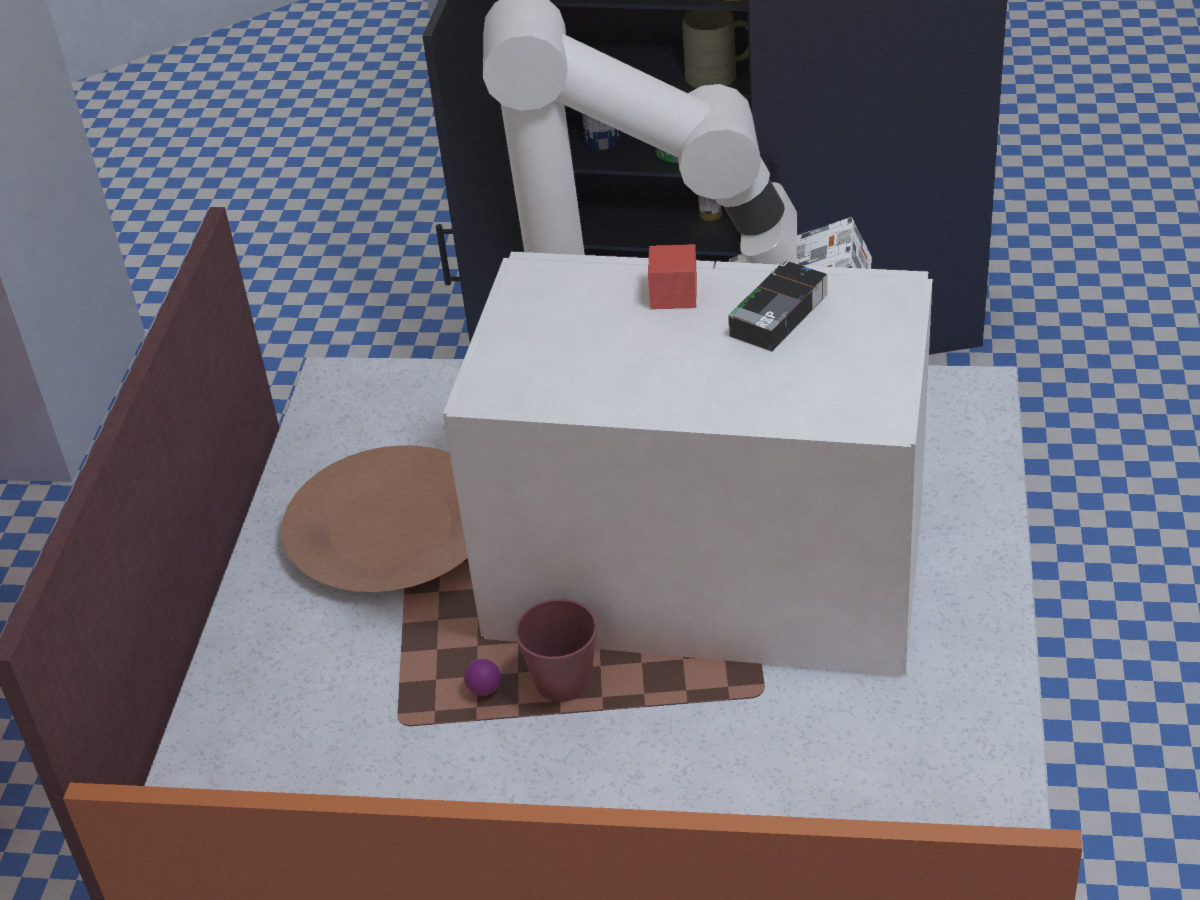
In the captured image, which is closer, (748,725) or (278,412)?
(748,725)

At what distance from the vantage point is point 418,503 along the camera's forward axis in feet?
7.499

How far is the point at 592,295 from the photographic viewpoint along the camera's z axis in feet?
6.676

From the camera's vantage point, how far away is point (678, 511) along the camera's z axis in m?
1.925

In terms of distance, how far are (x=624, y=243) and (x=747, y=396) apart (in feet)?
5.244

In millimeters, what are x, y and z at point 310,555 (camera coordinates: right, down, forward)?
(-340, 124, 2216)

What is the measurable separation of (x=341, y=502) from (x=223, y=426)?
0.737ft

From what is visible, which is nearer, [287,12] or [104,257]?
[104,257]

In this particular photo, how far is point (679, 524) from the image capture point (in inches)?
76.24

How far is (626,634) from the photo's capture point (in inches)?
81.18

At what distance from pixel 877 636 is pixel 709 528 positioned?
22.2 centimetres

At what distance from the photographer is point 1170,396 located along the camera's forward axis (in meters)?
3.268

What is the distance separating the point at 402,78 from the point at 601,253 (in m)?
0.914

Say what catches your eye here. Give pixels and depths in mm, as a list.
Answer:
- cube [672, 277]: 1978 mm
- cup [556, 639]: 2059 mm

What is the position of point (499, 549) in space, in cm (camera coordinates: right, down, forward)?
(-10.7, 10.6, 201.2)

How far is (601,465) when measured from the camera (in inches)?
74.91

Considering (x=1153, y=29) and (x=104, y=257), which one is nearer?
(x=104, y=257)

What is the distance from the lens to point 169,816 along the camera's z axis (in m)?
1.815
